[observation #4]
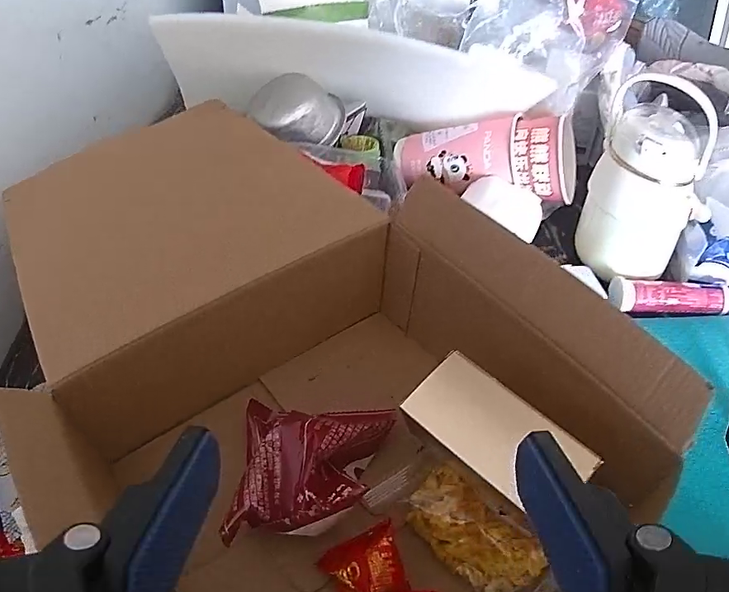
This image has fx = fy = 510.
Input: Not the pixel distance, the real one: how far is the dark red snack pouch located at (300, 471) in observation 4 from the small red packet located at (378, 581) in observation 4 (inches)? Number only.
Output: 2.7
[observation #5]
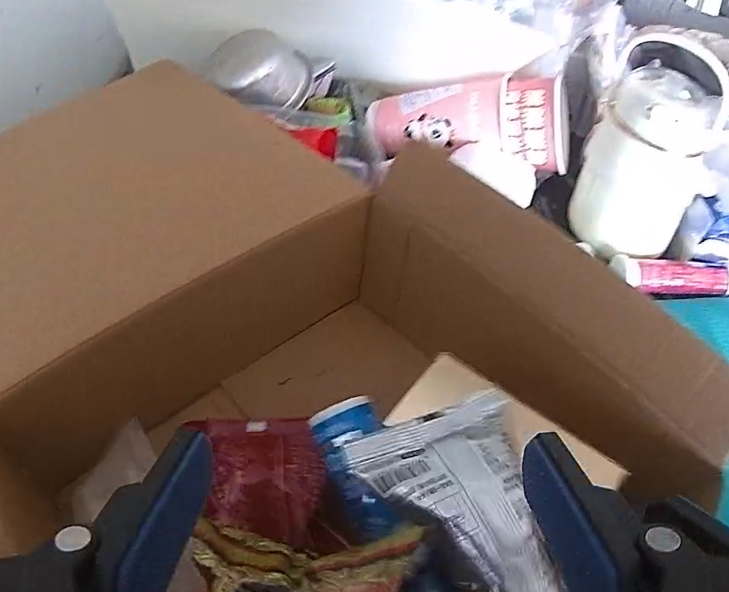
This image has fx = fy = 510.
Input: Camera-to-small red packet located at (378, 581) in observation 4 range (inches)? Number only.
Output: 8.6
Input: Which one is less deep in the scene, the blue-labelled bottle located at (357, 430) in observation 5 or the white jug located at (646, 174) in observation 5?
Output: blue-labelled bottle
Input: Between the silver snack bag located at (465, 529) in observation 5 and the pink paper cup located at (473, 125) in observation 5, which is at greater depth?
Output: pink paper cup
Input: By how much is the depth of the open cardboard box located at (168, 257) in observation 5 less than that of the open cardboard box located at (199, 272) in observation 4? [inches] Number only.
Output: 2.3
